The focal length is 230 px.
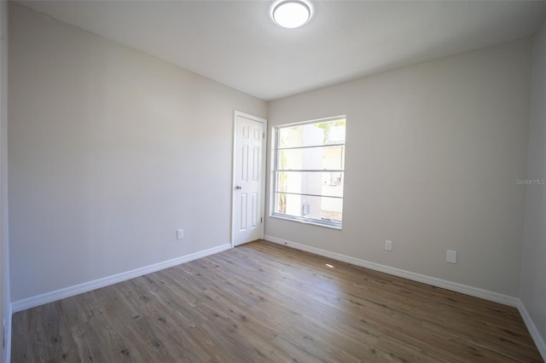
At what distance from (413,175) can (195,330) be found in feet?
9.08

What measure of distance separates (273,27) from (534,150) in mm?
2566

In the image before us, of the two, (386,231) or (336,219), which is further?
(336,219)

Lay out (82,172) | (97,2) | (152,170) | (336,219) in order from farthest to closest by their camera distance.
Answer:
(336,219)
(152,170)
(82,172)
(97,2)

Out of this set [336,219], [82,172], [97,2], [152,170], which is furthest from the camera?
[336,219]

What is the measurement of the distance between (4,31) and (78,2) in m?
0.61

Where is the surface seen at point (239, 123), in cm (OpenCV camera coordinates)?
(-56, -95, 377)

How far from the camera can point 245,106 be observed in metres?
3.84

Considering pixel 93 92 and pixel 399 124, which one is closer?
pixel 93 92

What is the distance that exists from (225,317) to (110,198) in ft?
5.66

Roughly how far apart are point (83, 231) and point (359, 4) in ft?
10.6

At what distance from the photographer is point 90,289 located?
2299 millimetres

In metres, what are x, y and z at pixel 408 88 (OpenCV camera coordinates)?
(1.64, -1.13, 2.75)

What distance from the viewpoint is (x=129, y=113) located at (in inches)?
100

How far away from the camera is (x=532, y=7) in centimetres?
178

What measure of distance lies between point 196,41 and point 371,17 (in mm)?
1691

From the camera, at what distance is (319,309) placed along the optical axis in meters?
2.09

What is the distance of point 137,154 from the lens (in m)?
2.62

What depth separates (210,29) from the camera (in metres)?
2.16

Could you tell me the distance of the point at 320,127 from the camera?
3.72 metres

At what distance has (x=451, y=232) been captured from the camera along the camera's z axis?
2.49 m

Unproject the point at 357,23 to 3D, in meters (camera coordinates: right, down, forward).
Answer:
(0.75, -1.41, 2.02)
